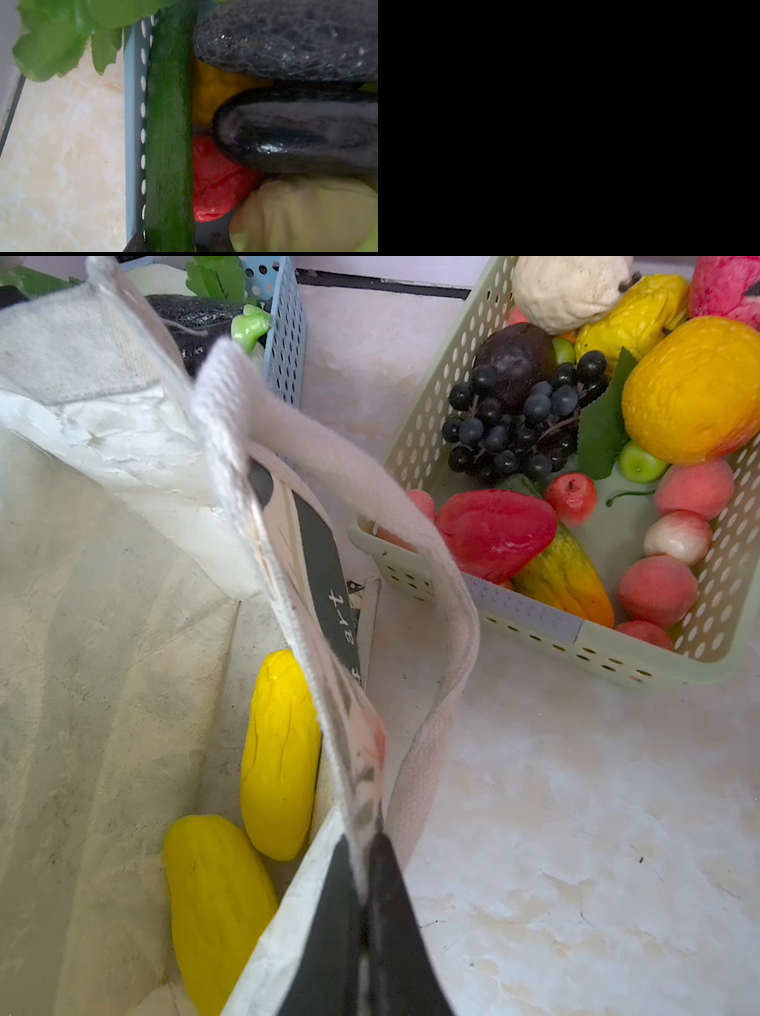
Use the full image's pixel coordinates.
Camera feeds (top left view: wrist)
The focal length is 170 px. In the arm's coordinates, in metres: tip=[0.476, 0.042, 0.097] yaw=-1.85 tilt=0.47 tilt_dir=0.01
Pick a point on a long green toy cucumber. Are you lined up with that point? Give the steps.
Long green toy cucumber: pixel (169, 131)
Going straight down, the gripper lands at: (173, 246)
Gap right in the picture ≈ -0.001 m
Gap up in the picture ≈ 0.057 m
Picture right, in the arm's axes = (cos(yaw), sin(yaw)) = (cos(-1.85), sin(-1.85)) = (-0.276, -0.961)
Picture up, in the arm's axes = (-sin(yaw), cos(yaw)) = (0.961, -0.276)
Move = gap right · picture right + gap up · picture up = -0.001 · (-0.276, -0.961) + 0.057 · (0.961, -0.276) = (0.055, -0.015) m
Goal = tip + move = (0.476, 0.042) + (0.055, -0.015) = (0.531, 0.027) m
Distance to move = √(0.055² + (-0.015)²) = 0.057 m
Lined up (within 0.02 m)? 0.057 ≥ 0.02, so no
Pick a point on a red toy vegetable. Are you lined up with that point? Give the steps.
Red toy vegetable: pixel (214, 180)
Going straight down, the gripper lands at: (173, 246)
Gap right in the picture ≈ 0.024 m
Gap up in the picture ≈ 0.029 m
Picture right, in the arm's axes = (cos(yaw), sin(yaw)) = (cos(-1.85), sin(-1.85)) = (-0.276, -0.961)
Picture up, in the arm's axes = (-sin(yaw), cos(yaw)) = (0.961, -0.276)
Move = gap right · picture right + gap up · picture up = 0.024 · (-0.276, -0.961) + 0.029 · (0.961, -0.276) = (0.021, -0.031) m
Goal = tip + move = (0.476, 0.042) + (0.021, -0.031) = (0.497, 0.011) m
Distance to move = √(0.021² + (-0.031)²) = 0.037 m
Lined up (within 0.02 m)? 0.037 ≥ 0.02, so no
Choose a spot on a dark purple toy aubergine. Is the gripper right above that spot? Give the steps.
Dark purple toy aubergine: pixel (314, 137)
Going straight down, the gripper lands at: (173, 246)
Gap right in the picture ≈ 0.065 m
Gap up in the picture ≈ 0.054 m
Picture right, in the arm's axes = (cos(yaw), sin(yaw)) = (cos(-1.85), sin(-1.85)) = (-0.276, -0.961)
Picture up, in the arm's axes = (-sin(yaw), cos(yaw)) = (0.961, -0.276)
Move = gap right · picture right + gap up · picture up = 0.065 · (-0.276, -0.961) + 0.054 · (0.961, -0.276) = (0.034, -0.077) m
Goal = tip + move = (0.476, 0.042) + (0.034, -0.077) = (0.510, -0.035) m
Distance to move = √(0.034² + (-0.077)²) = 0.084 m
Lined up (within 0.02 m)? 0.084 ≥ 0.02, so no
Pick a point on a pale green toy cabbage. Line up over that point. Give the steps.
Pale green toy cabbage: pixel (314, 239)
Going straight down, the gripper lands at: (173, 246)
Gap right in the picture ≈ 0.063 m
Gap up in the picture ≈ 0.012 m
Picture right, in the arm's axes = (cos(yaw), sin(yaw)) = (cos(-1.85), sin(-1.85)) = (-0.276, -0.961)
Picture up, in the arm's axes = (-sin(yaw), cos(yaw)) = (0.961, -0.276)
Move = gap right · picture right + gap up · picture up = 0.063 · (-0.276, -0.961) + 0.012 · (0.961, -0.276) = (-0.006, -0.064) m
Goal = tip + move = (0.476, 0.042) + (-0.006, -0.064) = (0.470, -0.022) m
Distance to move = √((-0.006)² + (-0.064)²) = 0.064 m
Lined up already (within 0.02 m)? 0.064 ≥ 0.02, so no
